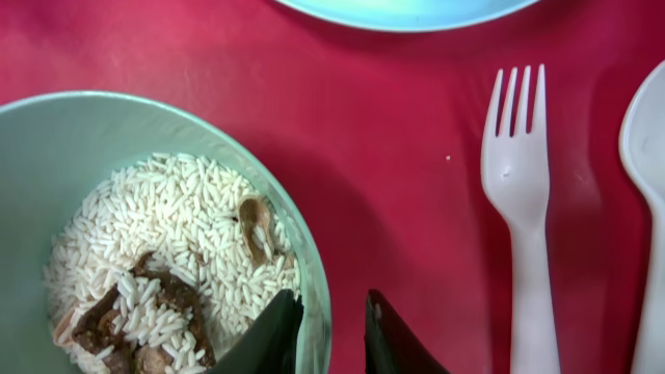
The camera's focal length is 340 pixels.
depth of the surface at (624,262)
Measure in cm. Answer in a sentence.
It's about 13.2 centimetres away.
From the camera's viewpoint, is the surface at (401,57) closer in than the surface at (147,343)? (Y/N)
N
For this image, determine the depth of the surface at (247,308). Measure in cm. Answer in a sentence.
The surface at (247,308) sits about 11.4 centimetres away.
Along the viewing direction, how far away is the surface at (330,113)? Measure in cm. Answer in a sentence.
It's 13.0 centimetres away.
